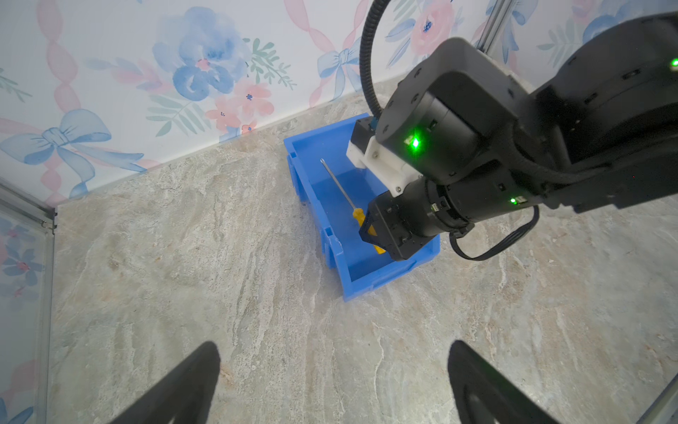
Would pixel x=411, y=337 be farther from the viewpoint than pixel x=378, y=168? Yep.
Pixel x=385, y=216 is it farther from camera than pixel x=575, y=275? Nope.
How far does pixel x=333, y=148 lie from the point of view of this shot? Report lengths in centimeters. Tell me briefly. It's 40.7 cm away.
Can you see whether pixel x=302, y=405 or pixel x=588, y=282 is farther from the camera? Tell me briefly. I'd go with pixel x=588, y=282.
